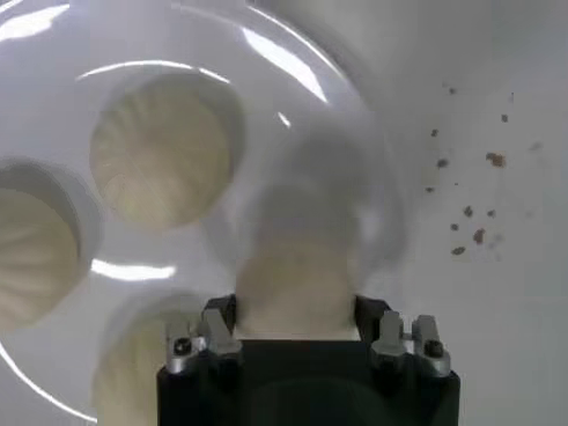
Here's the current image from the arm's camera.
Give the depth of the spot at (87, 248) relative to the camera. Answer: About 23.5 cm.
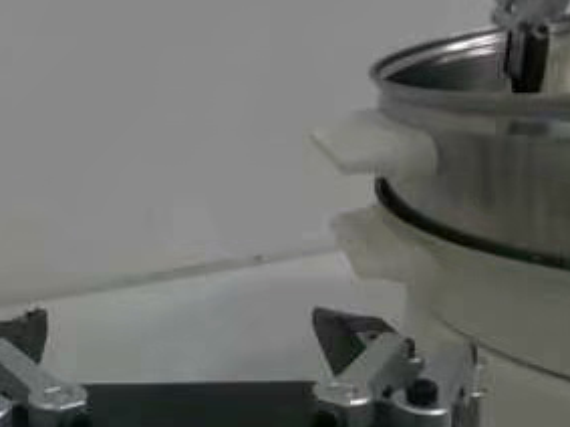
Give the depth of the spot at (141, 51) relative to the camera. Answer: About 62.0 cm.
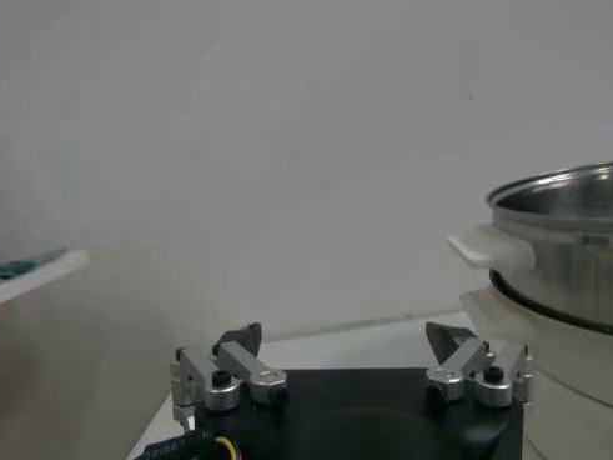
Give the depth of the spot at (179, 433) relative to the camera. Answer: About 47.5 cm.
